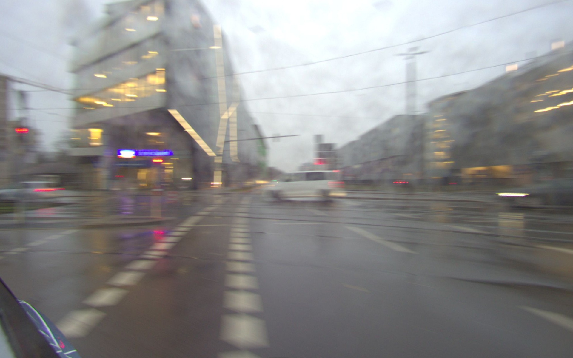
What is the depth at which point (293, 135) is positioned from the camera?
29.9 metres

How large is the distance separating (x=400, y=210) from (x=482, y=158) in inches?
2822

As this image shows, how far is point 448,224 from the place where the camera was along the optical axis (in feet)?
30.2

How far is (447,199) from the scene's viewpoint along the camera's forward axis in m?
18.6

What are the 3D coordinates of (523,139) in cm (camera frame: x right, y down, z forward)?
(4657, -717, 5731)

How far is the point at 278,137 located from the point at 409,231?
22.9 m

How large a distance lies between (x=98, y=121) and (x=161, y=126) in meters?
7.08

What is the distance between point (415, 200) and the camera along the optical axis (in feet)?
62.9

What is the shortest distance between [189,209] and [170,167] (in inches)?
1125

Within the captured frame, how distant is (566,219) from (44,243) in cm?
1567

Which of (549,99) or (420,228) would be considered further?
(549,99)

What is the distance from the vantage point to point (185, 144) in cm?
4349

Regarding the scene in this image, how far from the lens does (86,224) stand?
9540 mm

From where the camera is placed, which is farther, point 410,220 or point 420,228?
point 410,220

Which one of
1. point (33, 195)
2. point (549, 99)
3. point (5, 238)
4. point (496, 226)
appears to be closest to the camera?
point (5, 238)

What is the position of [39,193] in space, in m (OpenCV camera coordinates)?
(-16.72, 1.04, 20.55)

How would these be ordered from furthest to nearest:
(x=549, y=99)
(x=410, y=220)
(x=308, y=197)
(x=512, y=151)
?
(x=512, y=151), (x=549, y=99), (x=308, y=197), (x=410, y=220)

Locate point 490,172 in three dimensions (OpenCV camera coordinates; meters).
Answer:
(49.05, -1.18, 70.17)

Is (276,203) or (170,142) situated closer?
(276,203)

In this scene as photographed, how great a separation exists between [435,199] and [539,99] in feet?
176

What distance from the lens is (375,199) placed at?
20.1 metres

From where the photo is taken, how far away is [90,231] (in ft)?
27.8

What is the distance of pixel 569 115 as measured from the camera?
1903 inches
